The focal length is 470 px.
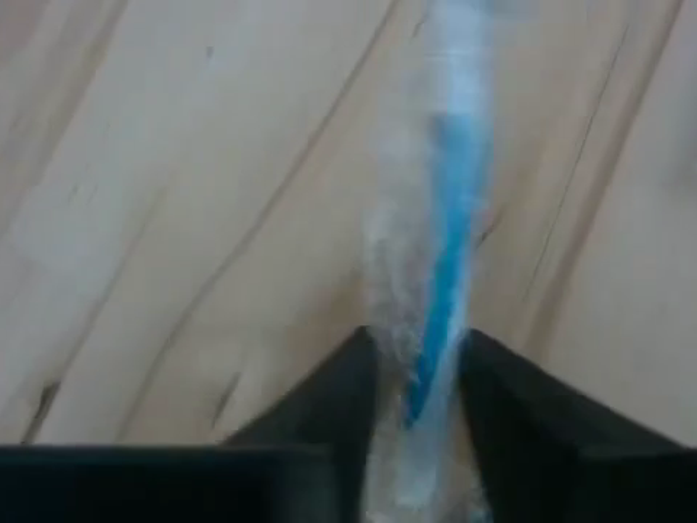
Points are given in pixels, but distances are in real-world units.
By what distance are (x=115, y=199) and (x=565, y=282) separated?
8.4 cm

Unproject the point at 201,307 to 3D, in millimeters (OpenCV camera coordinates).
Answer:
(-24, 8, 80)

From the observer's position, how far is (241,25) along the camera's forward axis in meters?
0.089

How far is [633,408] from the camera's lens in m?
0.085

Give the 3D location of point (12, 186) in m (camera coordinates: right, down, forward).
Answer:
(-0.058, -0.013, 0.085)

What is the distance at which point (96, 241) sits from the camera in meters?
0.081

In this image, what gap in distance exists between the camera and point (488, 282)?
8.7 centimetres

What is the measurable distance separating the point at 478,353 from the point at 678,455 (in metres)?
0.048

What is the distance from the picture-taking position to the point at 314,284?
0.268 feet

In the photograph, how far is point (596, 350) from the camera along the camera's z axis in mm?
85

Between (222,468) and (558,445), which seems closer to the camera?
(222,468)

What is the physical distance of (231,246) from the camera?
3.21 inches

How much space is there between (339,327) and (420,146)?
0.037m

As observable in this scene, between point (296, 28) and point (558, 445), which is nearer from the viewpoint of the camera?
point (558, 445)

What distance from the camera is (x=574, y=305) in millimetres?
87

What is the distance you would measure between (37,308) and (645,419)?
0.110 m

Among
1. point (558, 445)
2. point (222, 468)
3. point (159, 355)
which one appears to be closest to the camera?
point (222, 468)
